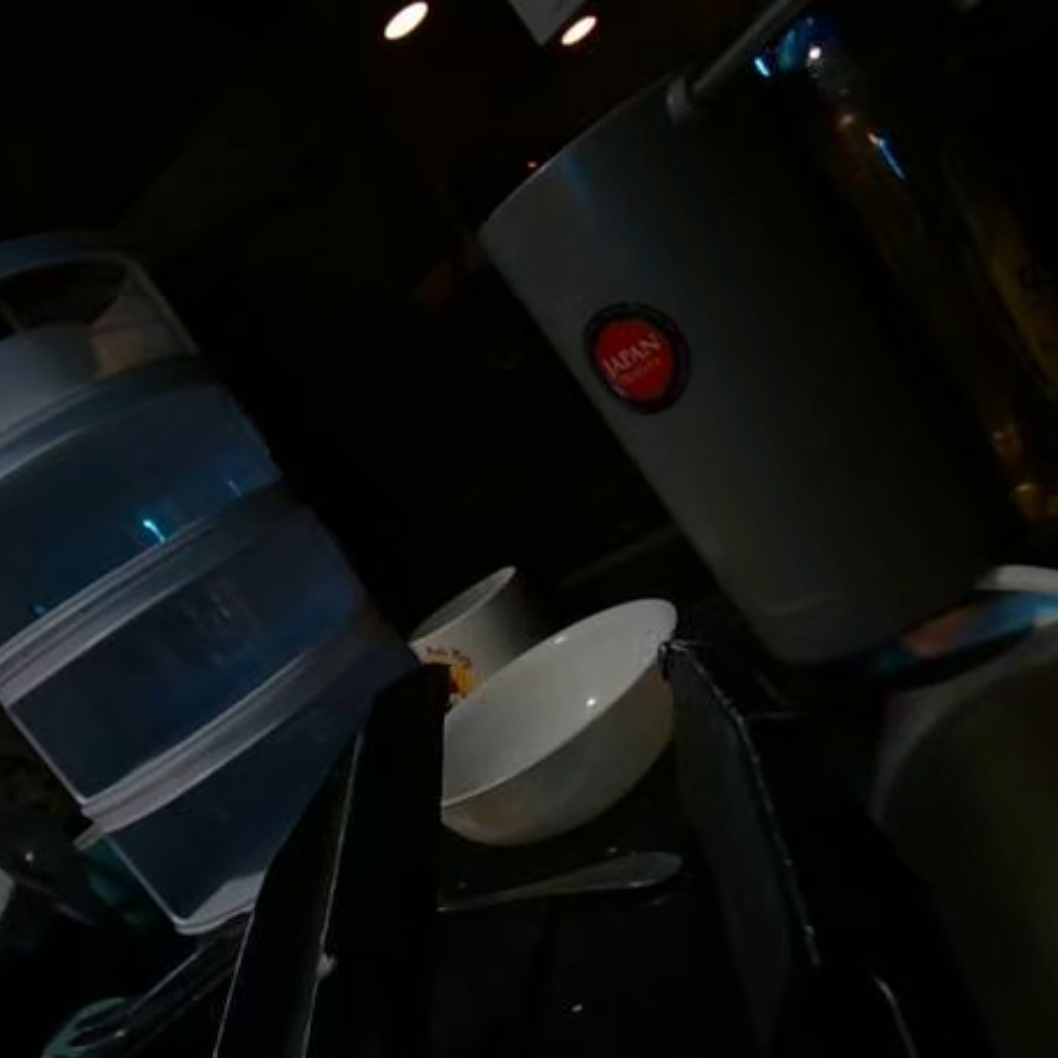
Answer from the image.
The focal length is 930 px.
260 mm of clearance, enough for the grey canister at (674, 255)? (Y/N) Y
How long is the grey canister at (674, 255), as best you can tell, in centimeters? 24.5 cm
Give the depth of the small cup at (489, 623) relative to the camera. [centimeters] 58.5 cm
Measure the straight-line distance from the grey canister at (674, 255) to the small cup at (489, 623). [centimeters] 28.2 cm
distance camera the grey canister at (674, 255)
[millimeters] 368 mm
